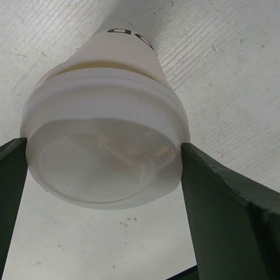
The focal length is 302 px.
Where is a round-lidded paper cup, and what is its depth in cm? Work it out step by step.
Position in the image: (106, 155)
Edges: (28, 165), (174, 92)
Span in pixels = √((174 - 28)² + (165 - 92)²) = 163 px
Physical span ≈ 7.8 cm
Distance from the camera = focal length · physical span / span in pixels = 302 · 7.8 / 163 = 14.5 cm
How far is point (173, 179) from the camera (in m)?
0.148
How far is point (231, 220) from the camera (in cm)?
8.2
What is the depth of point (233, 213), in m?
0.080
